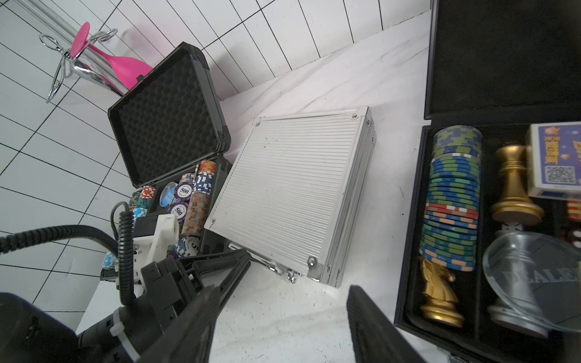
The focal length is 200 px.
the spot at pixel (233, 24) z-depth: 459 mm
excess range of the spot at pixel (373, 217) relative to the spot at pixel (409, 291): 71 mm
the spot at pixel (218, 65) z-depth: 553 mm
the spot at pixel (373, 217)–the spot at pixel (409, 291) distance: 88 mm
